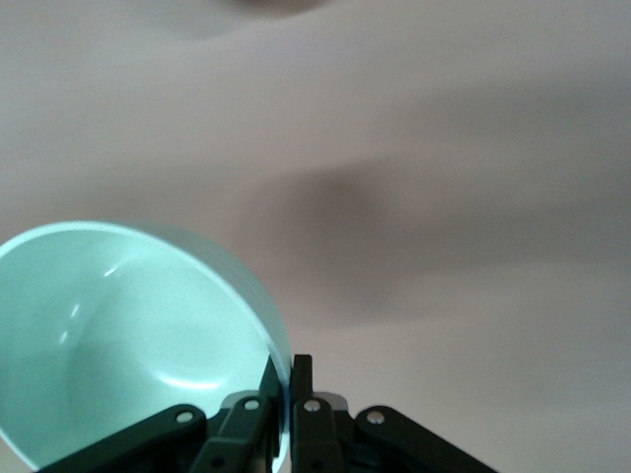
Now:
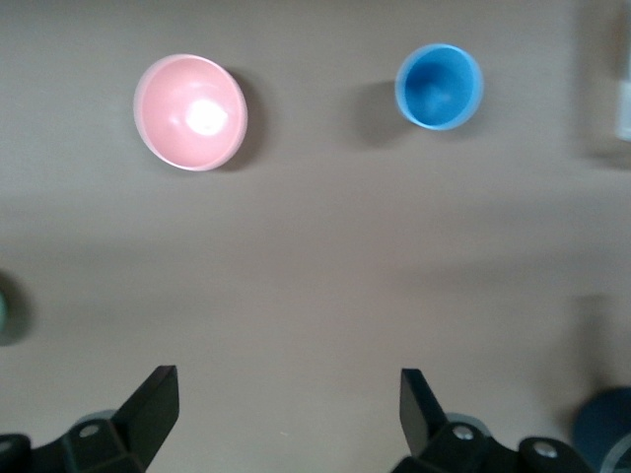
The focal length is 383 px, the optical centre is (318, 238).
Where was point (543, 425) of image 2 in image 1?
out of view
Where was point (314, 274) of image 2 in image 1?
[476, 215]
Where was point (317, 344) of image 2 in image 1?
[474, 334]
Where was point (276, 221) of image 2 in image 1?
[403, 112]
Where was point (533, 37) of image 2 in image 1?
out of view
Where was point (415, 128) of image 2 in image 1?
out of view
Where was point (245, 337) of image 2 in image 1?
[346, 327]
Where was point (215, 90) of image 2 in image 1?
out of view
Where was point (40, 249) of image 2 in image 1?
out of view
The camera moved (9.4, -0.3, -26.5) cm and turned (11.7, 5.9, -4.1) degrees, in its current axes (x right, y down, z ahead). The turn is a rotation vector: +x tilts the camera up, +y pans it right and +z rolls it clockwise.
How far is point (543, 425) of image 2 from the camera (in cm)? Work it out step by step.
Same point in image 1: out of view, so can't triangulate
Depth by eye ≈ 58.9 cm
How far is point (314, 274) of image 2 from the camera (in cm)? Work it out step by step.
Same point in image 1: (476, 215)
Lens distortion: small
Without the rotation = (476, 215) rotated by (-11.7, -5.9, 4.1) degrees = (431, 303)
Shift in x = 431 - 314 = 117 px
Pixels from centre = 431 - 318 = 113 px
Depth = (focal length · move right - pixels from centre · move ahead) / shift = (383 · 9.4 - 113 · (-26.5)) / 117 = (3600.2 - (-2994.5)) / 117 = 6594.7 / 117 = 56.4 cm
